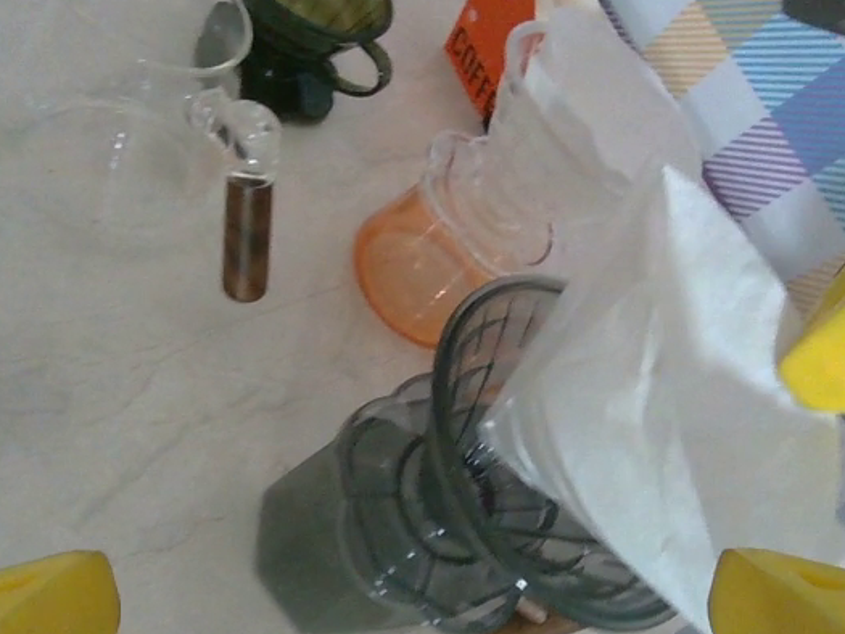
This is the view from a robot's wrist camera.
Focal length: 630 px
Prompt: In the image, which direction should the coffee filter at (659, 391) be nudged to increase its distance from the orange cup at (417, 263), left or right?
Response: right

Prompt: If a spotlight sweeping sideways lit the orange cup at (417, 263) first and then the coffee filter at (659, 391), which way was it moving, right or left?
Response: right

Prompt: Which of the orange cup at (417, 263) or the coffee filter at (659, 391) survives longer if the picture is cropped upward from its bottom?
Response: the orange cup

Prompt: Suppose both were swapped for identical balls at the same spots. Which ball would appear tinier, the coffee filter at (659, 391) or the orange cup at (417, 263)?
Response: the orange cup

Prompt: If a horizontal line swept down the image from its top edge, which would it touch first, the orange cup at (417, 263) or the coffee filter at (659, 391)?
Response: the orange cup

